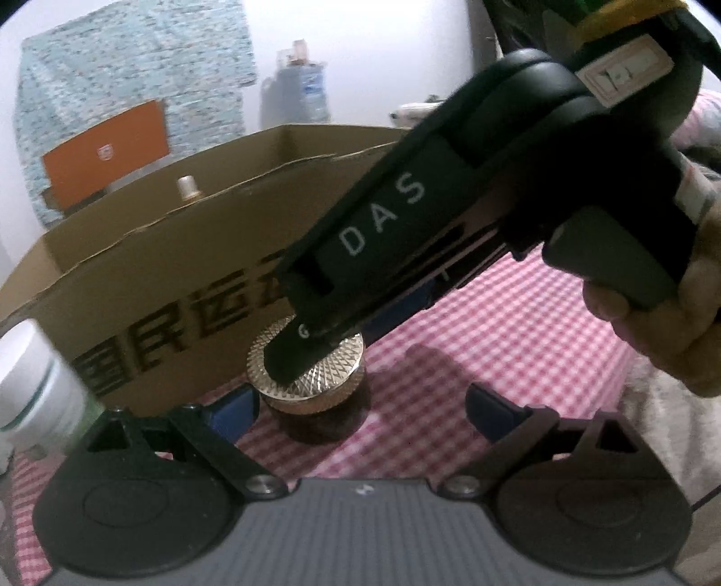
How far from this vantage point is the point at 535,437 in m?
0.075

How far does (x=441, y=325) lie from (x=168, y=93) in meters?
1.870

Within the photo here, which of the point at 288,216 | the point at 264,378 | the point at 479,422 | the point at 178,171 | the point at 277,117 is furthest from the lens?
the point at 277,117

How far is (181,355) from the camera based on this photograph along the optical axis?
0.164 m

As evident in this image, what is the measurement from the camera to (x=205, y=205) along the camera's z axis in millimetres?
137

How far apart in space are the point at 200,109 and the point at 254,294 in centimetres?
181.4

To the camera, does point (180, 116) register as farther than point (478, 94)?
Yes

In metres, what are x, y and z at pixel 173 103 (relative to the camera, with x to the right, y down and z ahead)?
(-0.995, -1.056, 1.319)

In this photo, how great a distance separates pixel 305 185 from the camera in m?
0.164

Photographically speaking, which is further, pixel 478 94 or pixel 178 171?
pixel 178 171

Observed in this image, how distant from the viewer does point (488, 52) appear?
2.019m

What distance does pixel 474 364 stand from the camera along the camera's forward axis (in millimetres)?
190

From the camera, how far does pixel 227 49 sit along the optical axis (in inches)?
51.66

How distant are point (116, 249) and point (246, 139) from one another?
26.3 centimetres

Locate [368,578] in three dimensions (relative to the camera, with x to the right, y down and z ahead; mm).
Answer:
(1, 40, 37)

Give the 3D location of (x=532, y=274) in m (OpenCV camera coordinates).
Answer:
(0.142, -0.026, 0.256)

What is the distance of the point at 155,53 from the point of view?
1.106 m

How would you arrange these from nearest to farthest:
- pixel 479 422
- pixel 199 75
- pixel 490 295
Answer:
pixel 479 422 < pixel 490 295 < pixel 199 75

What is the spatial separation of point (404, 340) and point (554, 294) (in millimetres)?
127

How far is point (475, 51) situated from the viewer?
209.4cm

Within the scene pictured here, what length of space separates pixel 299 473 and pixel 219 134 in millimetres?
1892

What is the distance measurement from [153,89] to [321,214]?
182.8 cm

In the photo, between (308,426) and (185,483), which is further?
(308,426)
